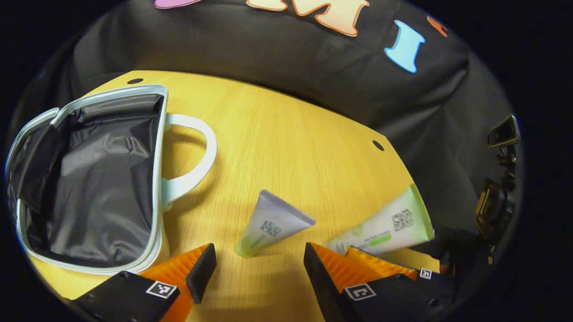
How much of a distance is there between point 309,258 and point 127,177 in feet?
0.76

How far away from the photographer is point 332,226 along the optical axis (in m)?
0.24

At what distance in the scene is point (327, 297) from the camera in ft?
0.24

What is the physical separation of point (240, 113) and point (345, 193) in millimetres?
289

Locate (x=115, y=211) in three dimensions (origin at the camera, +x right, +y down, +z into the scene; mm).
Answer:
(-187, 58, 116)

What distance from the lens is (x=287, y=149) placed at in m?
0.34

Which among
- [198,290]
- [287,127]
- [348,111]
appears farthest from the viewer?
[348,111]

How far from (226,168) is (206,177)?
36mm

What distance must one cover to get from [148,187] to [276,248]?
176mm

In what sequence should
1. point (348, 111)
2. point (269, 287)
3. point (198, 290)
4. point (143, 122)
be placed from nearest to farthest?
1. point (198, 290)
2. point (269, 287)
3. point (143, 122)
4. point (348, 111)

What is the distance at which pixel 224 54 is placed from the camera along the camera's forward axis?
42.9cm

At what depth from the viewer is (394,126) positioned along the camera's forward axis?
0.62 metres

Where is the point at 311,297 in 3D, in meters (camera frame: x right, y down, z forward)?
(0.037, 0.179, 0.146)

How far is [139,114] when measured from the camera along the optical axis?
0.731 ft

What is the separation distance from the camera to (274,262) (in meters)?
0.17

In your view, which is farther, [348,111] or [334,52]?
[348,111]

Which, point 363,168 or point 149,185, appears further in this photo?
point 363,168

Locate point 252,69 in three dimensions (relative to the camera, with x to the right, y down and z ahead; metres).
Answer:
(-0.094, -0.331, 0.480)

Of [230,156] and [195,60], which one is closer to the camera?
[230,156]

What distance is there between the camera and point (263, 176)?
0.26 meters

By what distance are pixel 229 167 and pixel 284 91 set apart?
1.362 feet

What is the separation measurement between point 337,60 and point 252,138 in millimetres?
403

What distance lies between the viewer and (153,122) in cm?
23.3
